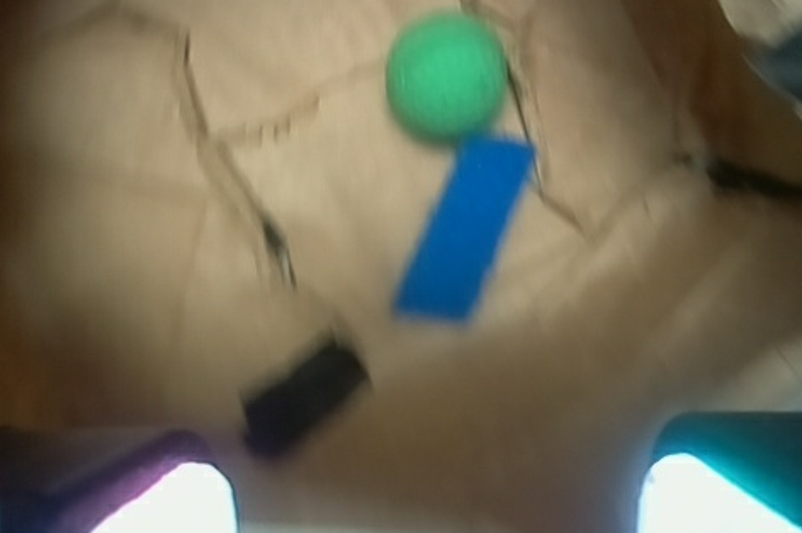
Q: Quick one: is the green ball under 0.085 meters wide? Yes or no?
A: yes
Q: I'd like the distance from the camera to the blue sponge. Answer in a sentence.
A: The range from the camera to the blue sponge is 0.196 meters.
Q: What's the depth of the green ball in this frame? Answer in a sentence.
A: Relative to the camera, the green ball sits at a depth of 0.171 meters.
